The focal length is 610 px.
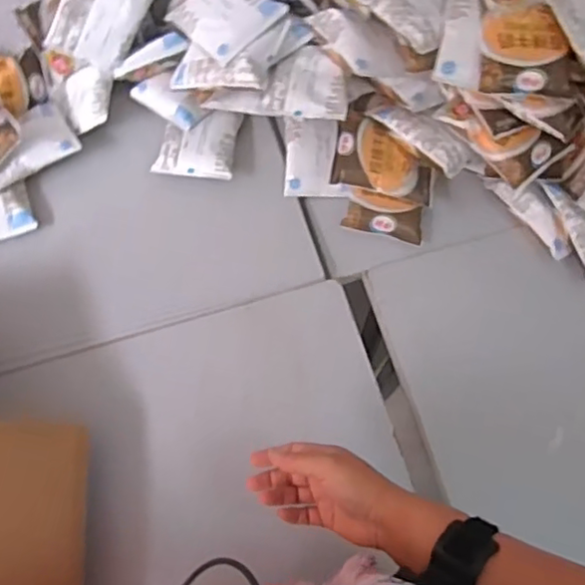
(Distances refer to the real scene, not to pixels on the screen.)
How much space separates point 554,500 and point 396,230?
35.4 centimetres

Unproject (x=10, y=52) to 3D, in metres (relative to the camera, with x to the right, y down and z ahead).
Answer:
(-0.358, -0.299, 0.797)

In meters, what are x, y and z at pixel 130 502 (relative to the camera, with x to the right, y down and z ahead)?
(-0.174, 0.224, 0.622)

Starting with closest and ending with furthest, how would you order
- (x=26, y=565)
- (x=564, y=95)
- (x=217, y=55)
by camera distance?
(x=26, y=565), (x=564, y=95), (x=217, y=55)

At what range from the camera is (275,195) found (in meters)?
0.77

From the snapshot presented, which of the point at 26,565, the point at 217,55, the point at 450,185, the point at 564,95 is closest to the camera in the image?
the point at 26,565

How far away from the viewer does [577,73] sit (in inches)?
26.65

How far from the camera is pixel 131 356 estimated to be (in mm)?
684

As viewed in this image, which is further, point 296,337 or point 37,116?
point 37,116

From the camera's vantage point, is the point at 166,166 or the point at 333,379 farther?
the point at 166,166

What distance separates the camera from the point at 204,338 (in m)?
0.70

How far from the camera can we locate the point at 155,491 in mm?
634

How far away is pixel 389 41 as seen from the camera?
73.7cm

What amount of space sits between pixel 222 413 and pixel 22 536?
239 mm

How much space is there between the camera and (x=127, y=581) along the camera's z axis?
23.34 inches

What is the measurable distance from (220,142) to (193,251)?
0.14 metres

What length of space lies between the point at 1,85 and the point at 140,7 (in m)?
0.20

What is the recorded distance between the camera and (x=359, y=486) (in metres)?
0.48

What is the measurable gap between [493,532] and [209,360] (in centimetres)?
36.4

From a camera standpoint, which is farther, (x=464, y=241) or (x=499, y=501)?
(x=464, y=241)

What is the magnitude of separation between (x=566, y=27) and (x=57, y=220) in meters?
0.59

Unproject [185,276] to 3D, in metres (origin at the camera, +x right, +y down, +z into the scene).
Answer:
(-0.127, -0.017, 0.726)

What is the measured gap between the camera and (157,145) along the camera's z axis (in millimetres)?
787
